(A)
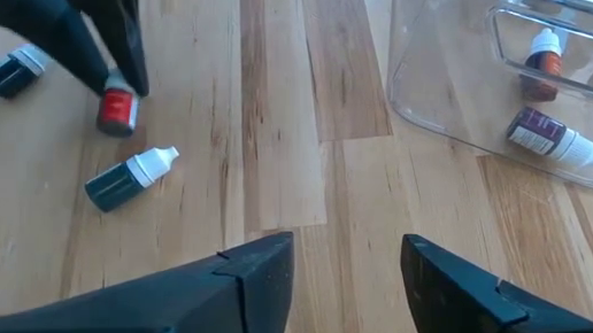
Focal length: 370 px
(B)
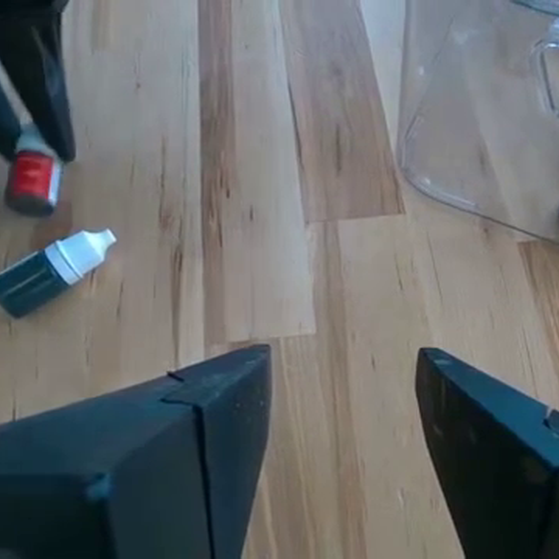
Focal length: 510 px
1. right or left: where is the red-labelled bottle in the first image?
Left.
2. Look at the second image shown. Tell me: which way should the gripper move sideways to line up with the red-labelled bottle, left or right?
Left.
